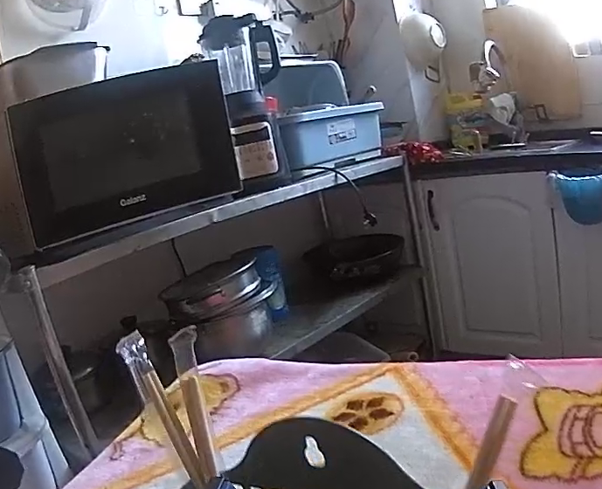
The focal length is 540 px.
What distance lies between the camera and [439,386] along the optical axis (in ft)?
1.90

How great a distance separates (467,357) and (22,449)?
1375 mm

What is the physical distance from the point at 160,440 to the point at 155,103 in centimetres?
58.8

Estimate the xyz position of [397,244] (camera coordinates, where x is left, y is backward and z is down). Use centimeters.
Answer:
(-28.7, -160.2, -0.4)

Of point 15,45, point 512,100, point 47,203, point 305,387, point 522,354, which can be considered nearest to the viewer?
point 305,387

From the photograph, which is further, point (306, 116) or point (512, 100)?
point (512, 100)

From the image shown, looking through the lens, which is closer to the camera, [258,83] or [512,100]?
[258,83]

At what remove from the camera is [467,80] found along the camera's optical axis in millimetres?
1979

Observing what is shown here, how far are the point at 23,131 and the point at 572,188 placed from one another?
1228 mm

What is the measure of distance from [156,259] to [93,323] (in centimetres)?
25.0

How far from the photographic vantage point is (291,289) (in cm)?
161.5

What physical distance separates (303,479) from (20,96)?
2.831ft

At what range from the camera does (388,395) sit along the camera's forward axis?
58.6 centimetres

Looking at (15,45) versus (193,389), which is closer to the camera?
(193,389)

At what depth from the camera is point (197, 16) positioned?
1546 millimetres

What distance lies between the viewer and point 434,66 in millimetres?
1983

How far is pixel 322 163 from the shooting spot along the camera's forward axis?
1.45m

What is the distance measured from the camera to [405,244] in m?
1.70

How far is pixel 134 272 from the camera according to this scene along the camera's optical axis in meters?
1.35

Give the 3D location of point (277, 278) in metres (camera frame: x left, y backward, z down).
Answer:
(0.060, -1.370, 0.087)

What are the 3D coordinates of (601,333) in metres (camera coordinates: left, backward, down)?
(-0.869, -1.369, 0.226)

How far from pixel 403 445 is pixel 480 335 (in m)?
1.27

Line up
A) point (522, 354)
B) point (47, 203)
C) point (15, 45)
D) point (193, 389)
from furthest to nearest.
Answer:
1. point (522, 354)
2. point (15, 45)
3. point (47, 203)
4. point (193, 389)
